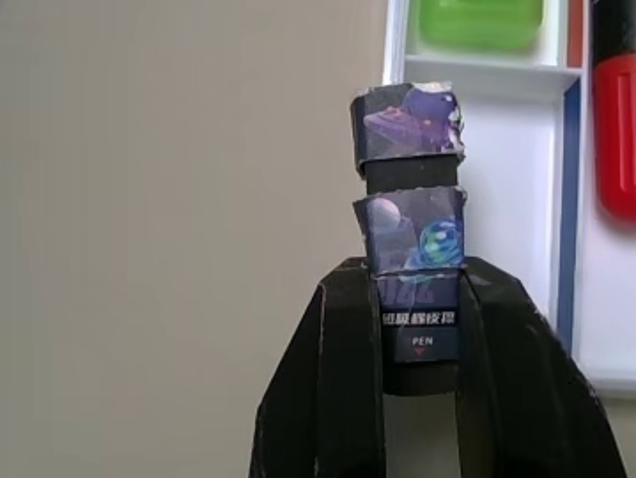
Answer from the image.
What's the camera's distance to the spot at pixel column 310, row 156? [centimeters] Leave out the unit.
15.0

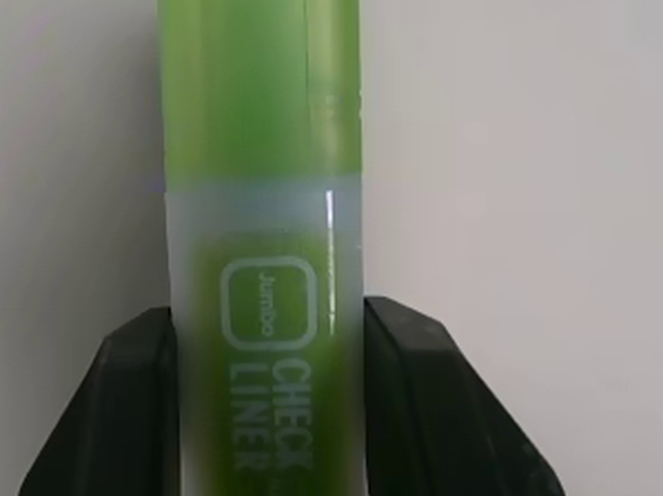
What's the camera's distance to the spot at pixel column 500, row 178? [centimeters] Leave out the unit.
16.8

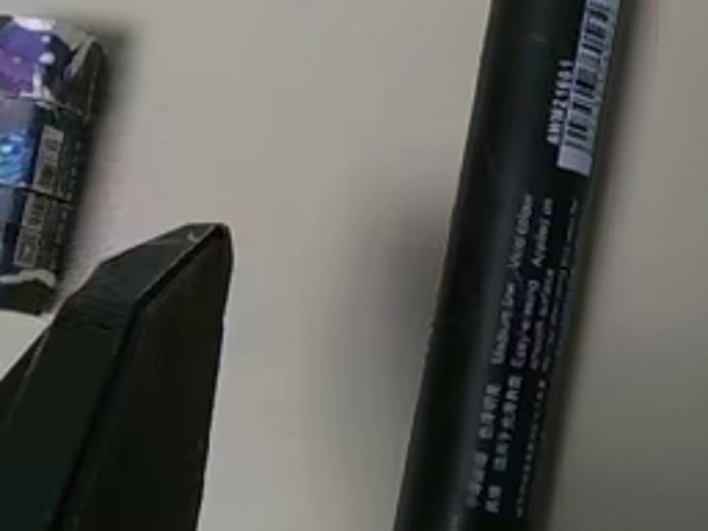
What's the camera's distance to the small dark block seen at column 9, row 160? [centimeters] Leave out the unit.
16.3

